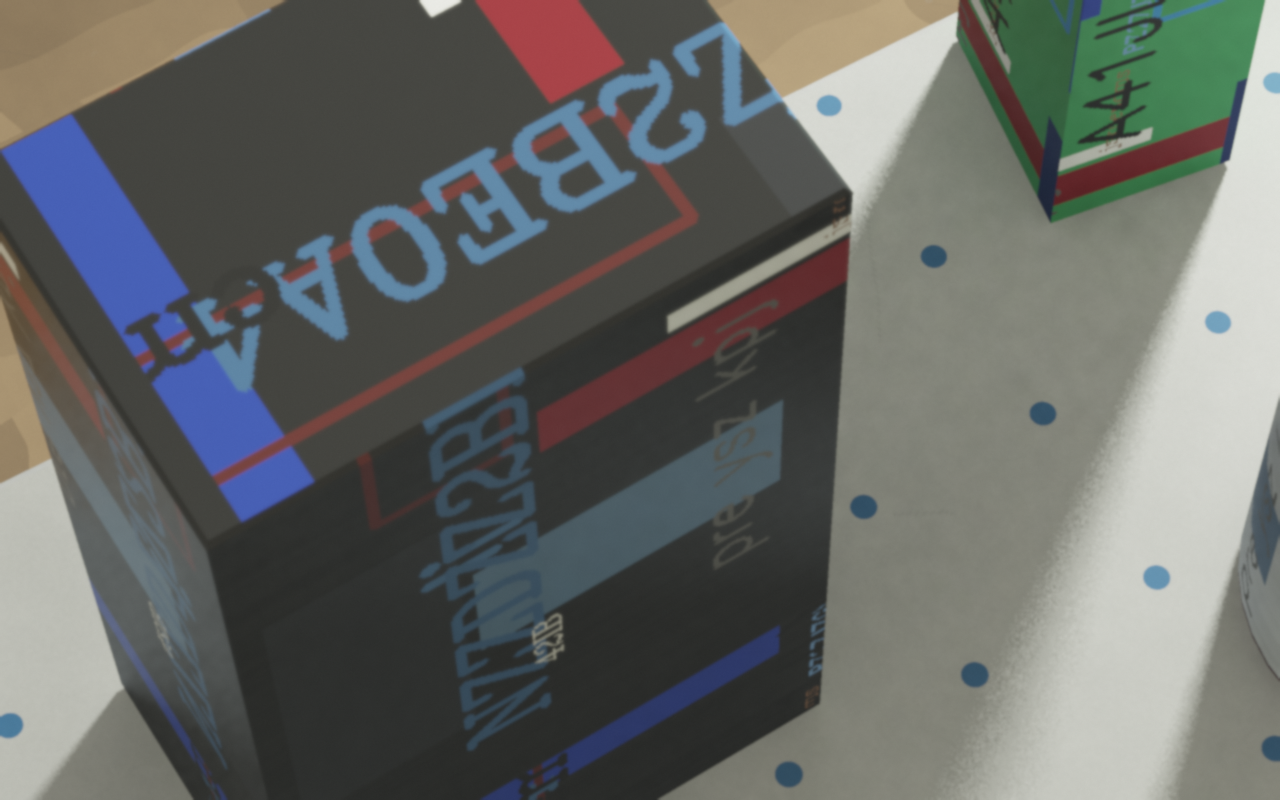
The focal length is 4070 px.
Operator: From where this photo was taken, how far away is point <683, 9>? Round it. Don't use digits.
Robot: fifty-two centimetres
Operator: Is the separation between point <758, 371> and the camera under 100 centimetres?
Robot: yes
Operator: Identify the one closer to the camera: point <846, 387> or point <403, 632>.
Robot: point <403, 632>
Operator: How far is point <512, 442> to point <403, 632>? Round it. Don't use digits.
Robot: four centimetres
Operator: Compared with point <1243, 206>, is point <512, 442> farther from the camera?
Robot: no
Operator: Tell me the distance from the camera to point <230, 667>. Round it. Don't use digits.
Robot: fifty-two centimetres
Operator: What distance is there between point <683, 9> and point <758, 371>? Round it. Don't use digits.
Robot: five centimetres
